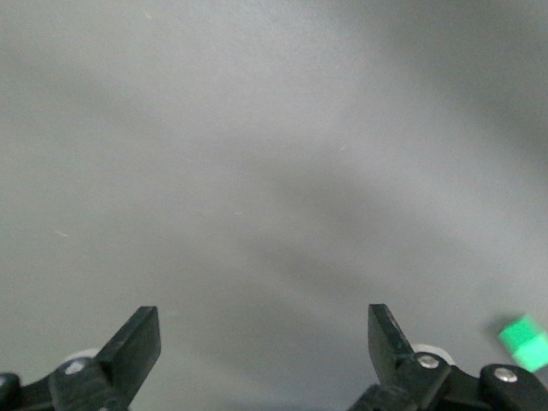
Q: What's the sideways correction so the jaws line up with the green cube in cm? A rough figure will do. Positive means right.
A: 30
Q: Approach-axis distance from fingertips to the green cube, please. Report lengths in cm. A rough figure will do.
A: 25
